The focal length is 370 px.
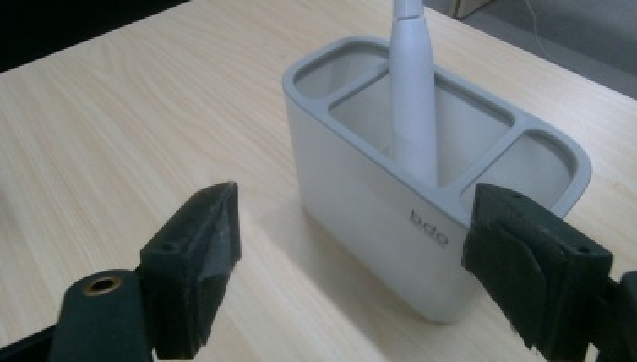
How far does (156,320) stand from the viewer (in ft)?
0.22

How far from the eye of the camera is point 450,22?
441mm

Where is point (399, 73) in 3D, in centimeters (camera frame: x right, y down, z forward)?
(4.2, -5.6, 19.0)

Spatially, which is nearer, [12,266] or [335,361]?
[335,361]

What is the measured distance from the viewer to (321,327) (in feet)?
0.75

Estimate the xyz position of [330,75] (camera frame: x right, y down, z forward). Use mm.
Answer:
(7, -64, 224)

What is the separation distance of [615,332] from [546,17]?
6.430 ft

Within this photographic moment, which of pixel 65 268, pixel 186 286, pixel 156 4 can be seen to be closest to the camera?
pixel 186 286

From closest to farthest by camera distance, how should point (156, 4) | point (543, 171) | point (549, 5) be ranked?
point (543, 171)
point (156, 4)
point (549, 5)

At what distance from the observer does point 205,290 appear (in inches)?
2.90

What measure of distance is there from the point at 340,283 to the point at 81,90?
13.00 inches

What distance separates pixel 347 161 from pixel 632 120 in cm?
31.9

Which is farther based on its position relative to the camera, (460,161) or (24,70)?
(24,70)

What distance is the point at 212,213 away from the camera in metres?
0.08

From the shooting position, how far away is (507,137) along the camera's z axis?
17.3cm

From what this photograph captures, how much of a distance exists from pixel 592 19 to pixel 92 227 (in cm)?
203.8

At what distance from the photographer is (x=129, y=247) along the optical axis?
0.26 meters

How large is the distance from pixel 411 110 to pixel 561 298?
0.14 m

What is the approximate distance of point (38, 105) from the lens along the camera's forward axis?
0.36 metres

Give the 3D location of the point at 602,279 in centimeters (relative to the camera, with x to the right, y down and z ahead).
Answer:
(5.1, 1.8, 6.5)

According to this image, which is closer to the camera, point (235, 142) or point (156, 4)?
point (235, 142)

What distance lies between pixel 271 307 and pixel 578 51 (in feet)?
5.67

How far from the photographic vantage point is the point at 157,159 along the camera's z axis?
1.034ft
